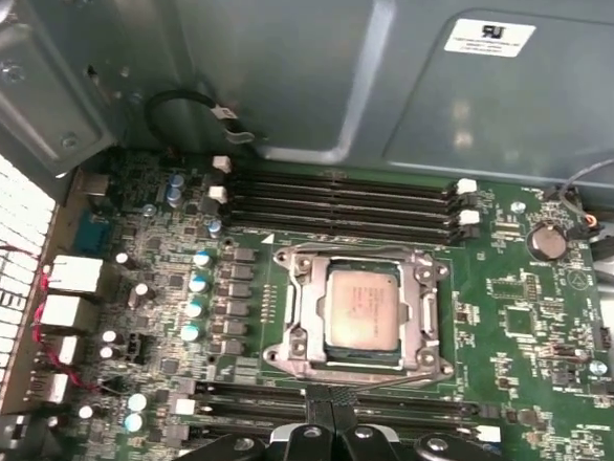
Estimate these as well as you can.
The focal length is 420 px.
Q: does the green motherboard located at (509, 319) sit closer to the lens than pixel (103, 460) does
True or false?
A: False
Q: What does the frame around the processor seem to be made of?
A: Silvery metal
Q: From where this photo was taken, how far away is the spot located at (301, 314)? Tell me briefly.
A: Estimated at 8.9 inches.
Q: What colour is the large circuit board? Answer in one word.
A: Green
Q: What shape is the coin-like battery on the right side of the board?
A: Round and flat
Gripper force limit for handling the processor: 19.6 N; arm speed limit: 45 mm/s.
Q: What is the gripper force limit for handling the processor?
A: The gripper force limit is 19.6 N.
